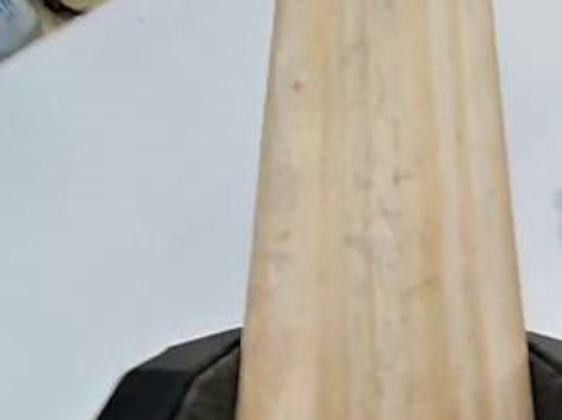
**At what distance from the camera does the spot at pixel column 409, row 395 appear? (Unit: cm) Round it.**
7 cm

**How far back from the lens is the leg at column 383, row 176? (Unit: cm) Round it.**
9 cm

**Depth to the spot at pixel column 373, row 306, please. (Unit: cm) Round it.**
8 cm

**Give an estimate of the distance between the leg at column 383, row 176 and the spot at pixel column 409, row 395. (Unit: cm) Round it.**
3 cm

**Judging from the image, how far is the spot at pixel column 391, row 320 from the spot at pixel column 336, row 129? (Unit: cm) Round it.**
3 cm

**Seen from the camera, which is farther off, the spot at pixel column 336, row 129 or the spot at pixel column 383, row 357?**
the spot at pixel column 336, row 129

